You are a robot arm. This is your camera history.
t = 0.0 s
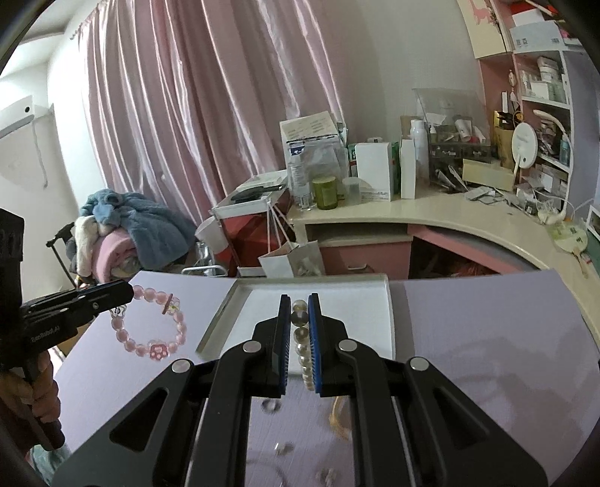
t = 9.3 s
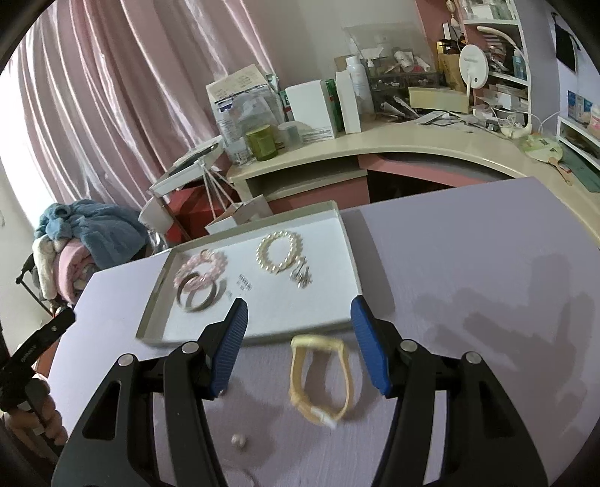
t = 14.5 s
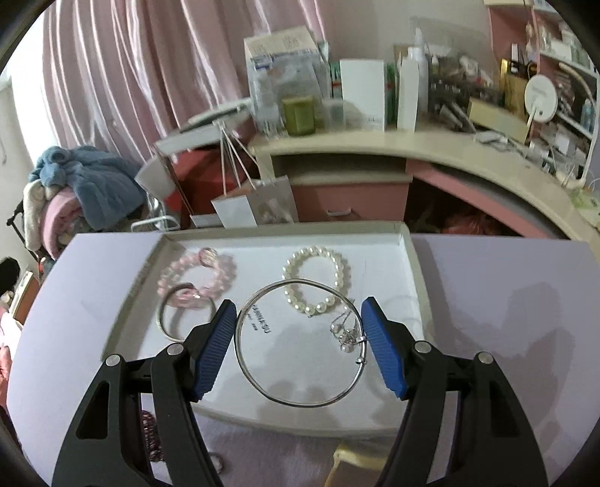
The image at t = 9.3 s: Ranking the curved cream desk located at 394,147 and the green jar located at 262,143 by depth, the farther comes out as the green jar.
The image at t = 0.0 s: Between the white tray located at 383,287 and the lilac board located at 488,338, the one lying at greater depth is the white tray.
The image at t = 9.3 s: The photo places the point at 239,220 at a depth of 63.0 cm.
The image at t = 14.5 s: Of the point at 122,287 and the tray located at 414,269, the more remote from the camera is the point at 122,287.
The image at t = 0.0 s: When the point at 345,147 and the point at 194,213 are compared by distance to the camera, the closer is the point at 345,147.
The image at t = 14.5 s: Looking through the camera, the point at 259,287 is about 22.5 cm away.
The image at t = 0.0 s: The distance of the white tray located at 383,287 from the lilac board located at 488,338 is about 21.0 cm.
